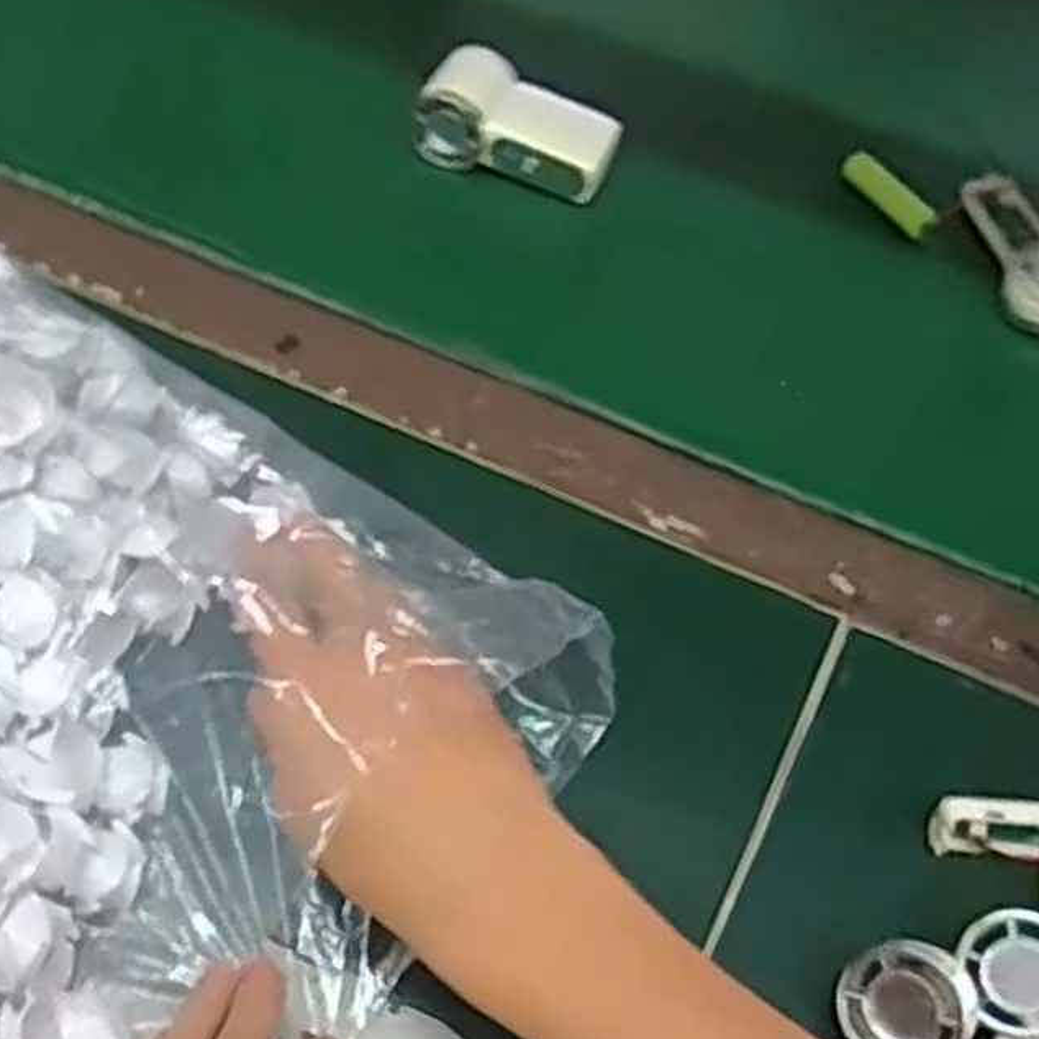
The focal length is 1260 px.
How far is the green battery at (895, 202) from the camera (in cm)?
60.2
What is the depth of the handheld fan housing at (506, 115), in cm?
60.2
